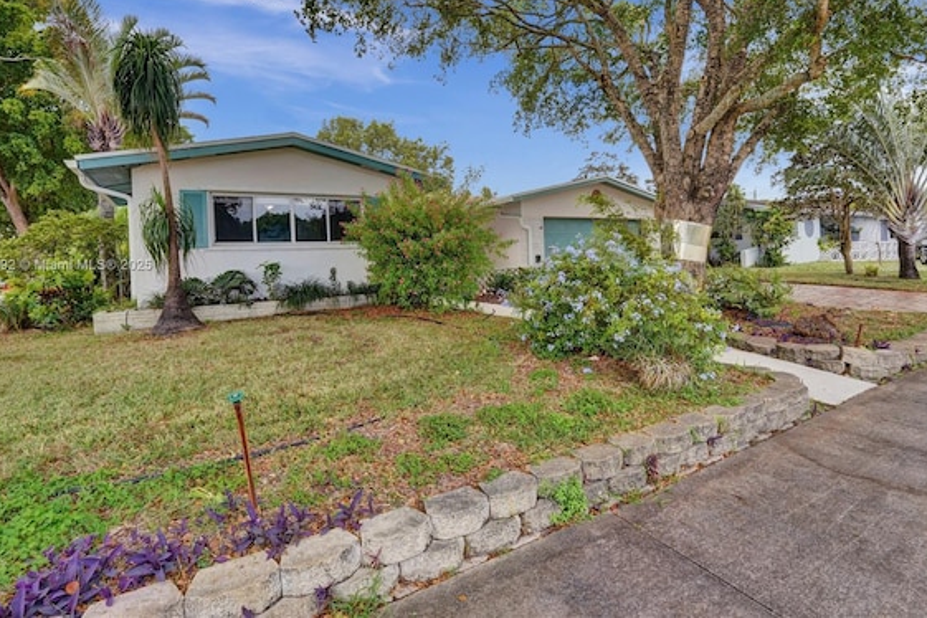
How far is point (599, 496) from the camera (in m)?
2.711
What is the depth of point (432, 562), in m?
2.164
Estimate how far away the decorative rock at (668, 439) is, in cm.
304.3
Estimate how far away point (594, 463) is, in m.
2.750
